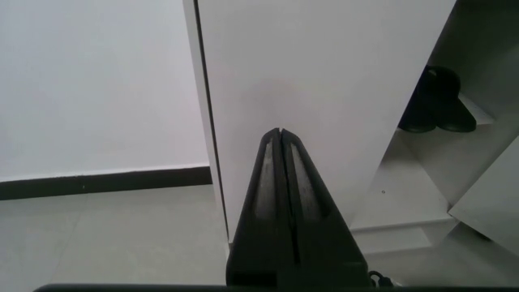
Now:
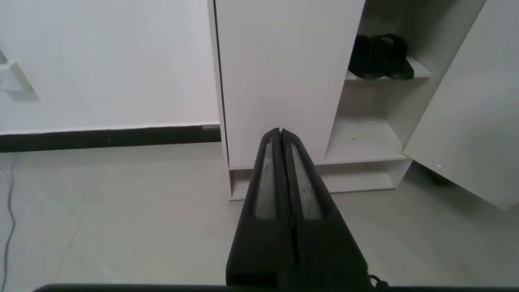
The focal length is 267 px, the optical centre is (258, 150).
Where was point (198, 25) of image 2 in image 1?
[183, 54]
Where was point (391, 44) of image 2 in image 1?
[434, 76]
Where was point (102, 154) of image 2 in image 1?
[75, 203]
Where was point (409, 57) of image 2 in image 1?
[461, 97]
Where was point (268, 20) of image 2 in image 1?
[280, 74]
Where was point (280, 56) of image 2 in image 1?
[298, 120]
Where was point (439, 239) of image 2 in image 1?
out of view
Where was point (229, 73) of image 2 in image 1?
[222, 145]
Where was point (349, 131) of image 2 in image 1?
[376, 181]
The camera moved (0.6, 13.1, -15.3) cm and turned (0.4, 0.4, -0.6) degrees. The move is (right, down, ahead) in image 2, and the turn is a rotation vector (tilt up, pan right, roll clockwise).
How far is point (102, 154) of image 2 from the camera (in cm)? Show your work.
Match in image 1: (75, 203)
Lens distortion: small
Corrected for the turn = (75, 203) rotated by (-0.4, -0.4, 0.6) degrees = (71, 203)
Parallax in y = 203 − 154 = 49 px
Pixels from centre = 203 − 150 = 53 px
Depth = (focal length × move down − pixels from centre × move ahead) / parallax = (267 × 13.1 − 53 × (-15.3)) / 49 = (3497.7 − (-810.9)) / 49 = 4308.6 / 49 = 87.9 cm
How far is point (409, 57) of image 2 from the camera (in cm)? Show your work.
Match in image 1: (461, 97)
Lens distortion: small
Corrected for the turn = (461, 97) rotated by (-0.4, -0.4, 0.6) degrees = (458, 101)
Parallax in x = 458 − 409 = 49 px
Pixels from centre = 458 − 258 = 200 px
Depth = (focal length × move right − pixels from centre × move ahead) / parallax = (267 × 0.6 − 200 × (-15.3)) / 49 = (160.2 − (-3060)) / 49 = 3220.2 / 49 = 65.7 cm
